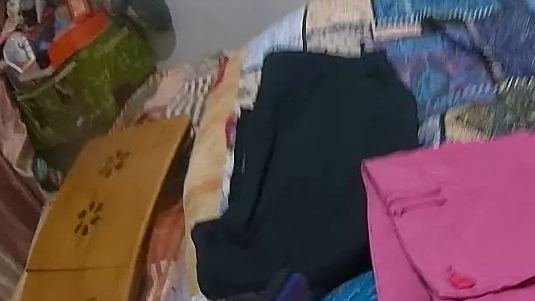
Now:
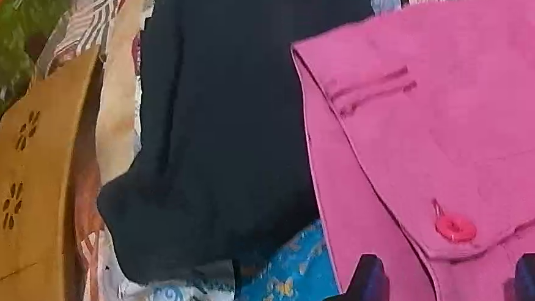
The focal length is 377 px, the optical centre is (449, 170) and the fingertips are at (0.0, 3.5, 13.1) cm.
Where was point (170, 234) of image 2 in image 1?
[247, 269]
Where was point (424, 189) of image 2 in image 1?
[444, 260]
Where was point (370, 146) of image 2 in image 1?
[411, 235]
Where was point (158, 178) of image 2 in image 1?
[244, 229]
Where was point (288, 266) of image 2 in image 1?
[334, 300]
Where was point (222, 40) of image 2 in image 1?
[308, 143]
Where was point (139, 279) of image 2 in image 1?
[212, 297]
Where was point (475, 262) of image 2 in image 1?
out of view
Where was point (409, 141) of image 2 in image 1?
[438, 233]
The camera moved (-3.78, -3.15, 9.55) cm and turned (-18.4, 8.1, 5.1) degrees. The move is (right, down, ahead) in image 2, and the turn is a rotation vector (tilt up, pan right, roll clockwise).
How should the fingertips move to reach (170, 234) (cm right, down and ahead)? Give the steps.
Same point in image 1: (247, 269)
Lens distortion: too large to triangulate
Depth by eye ≈ 20.4 cm
Right of the camera ≈ -19.3 cm
Down from the camera ≈ 4.4 cm
Offset = (right, down, depth) - fingertips = (-19.3, 4.4, 20.4) - (0.0, 3.5, 13.1) = (-19.3, 0.9, 7.3) cm
Between the fingers? no
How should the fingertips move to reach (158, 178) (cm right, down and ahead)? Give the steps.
Same point in image 1: (244, 229)
Lens distortion: too large to triangulate
Depth by eye ≈ 21.1 cm
Right of the camera ≈ -21.0 cm
Down from the camera ≈ 0.6 cm
Offset = (right, down, depth) - fingertips = (-21.0, 0.6, 21.1) - (0.0, 3.5, 13.1) = (-21.0, -2.9, 8.0) cm
Between the fingers? no
